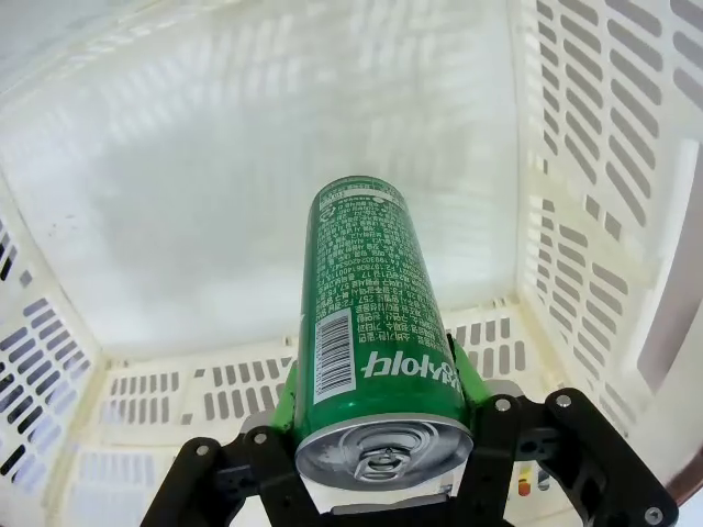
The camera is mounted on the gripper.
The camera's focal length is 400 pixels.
Question: Less than 2 inches from the camera: is that where pixel (682, 127) is?
A) No B) Yes
Answer: A) No

Question: How far does the green drink can at pixel (375, 329) lie from the point of view of this shot?
A) 3 inches B) 2 inches C) 5 inches D) 7 inches
Answer: C) 5 inches

Question: At what distance from the camera does pixel (387, 168) appear?
A) 9 inches B) 3 inches C) 6 inches D) 4 inches
Answer: A) 9 inches

Question: What's the range from the camera to pixel (254, 96)?
A) 5 inches B) 8 inches
Answer: B) 8 inches

